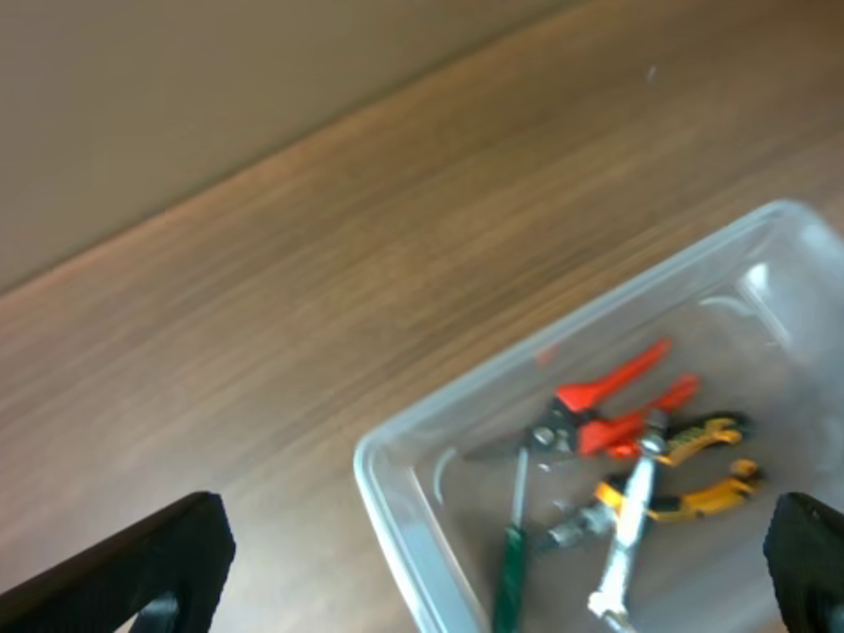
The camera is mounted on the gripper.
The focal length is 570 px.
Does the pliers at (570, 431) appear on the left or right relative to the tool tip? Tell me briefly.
right
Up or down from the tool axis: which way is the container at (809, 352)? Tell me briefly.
The gripper should go down.
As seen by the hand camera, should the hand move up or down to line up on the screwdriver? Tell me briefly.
Down.
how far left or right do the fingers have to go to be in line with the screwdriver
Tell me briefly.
Looks like 0.6 cm right.
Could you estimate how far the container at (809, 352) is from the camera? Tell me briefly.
That's 41.9 cm.
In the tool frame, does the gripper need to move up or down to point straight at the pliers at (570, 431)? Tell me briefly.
The gripper should go down.
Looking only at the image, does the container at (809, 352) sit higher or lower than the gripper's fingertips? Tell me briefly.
The container at (809, 352) is higher in the image.
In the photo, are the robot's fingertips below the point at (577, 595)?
No.
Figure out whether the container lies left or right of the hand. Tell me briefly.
Hmm, right.
